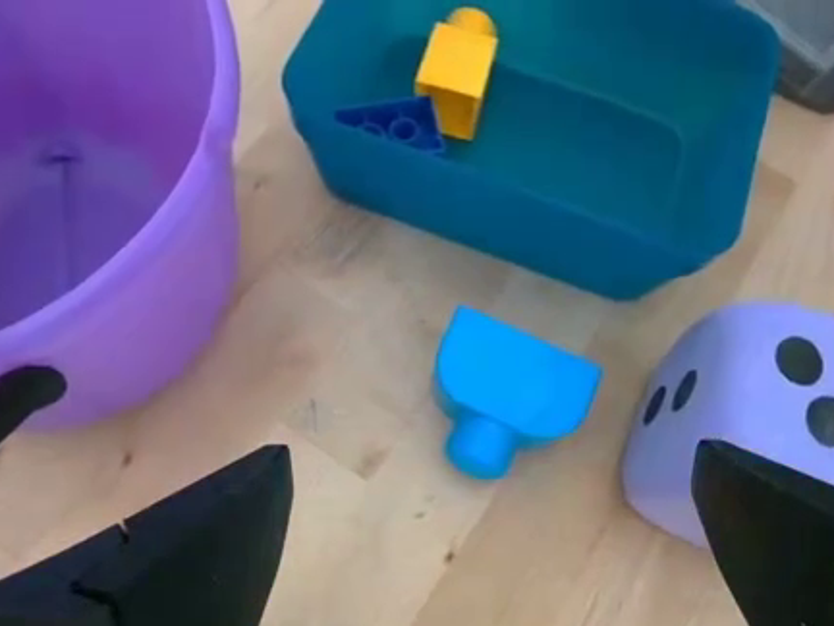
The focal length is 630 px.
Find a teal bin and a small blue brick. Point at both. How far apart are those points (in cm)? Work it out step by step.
Teal bin: at (591, 190), depth ≈ 31.1 cm
Small blue brick: at (514, 385), depth ≈ 24.6 cm
Difference in the image plane ≈ 10.5 cm
Depth difference = 31.1 - 24.6 = 6.5 cm
Distance = √(difference in the image plane² + depth difference²) = √(10.5² + 6.5²) = 12.3 cm
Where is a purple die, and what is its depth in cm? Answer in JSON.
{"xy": [780, 379], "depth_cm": 20.4}
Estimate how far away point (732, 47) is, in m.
0.275
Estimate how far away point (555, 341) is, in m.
0.286
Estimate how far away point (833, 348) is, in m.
0.209
